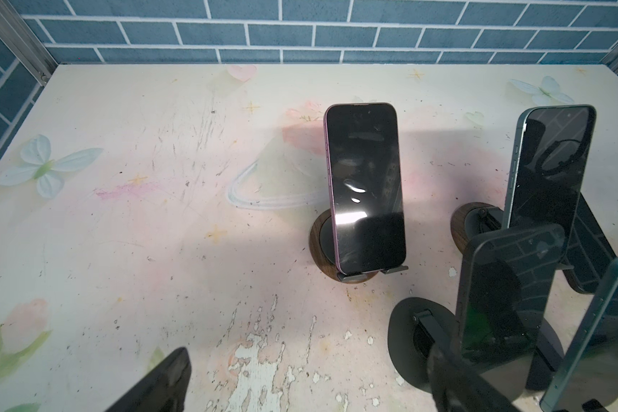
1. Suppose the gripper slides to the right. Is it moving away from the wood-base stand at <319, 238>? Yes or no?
no
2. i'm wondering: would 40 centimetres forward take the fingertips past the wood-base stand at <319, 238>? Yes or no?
yes
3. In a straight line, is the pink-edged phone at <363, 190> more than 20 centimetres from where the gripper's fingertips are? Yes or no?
no
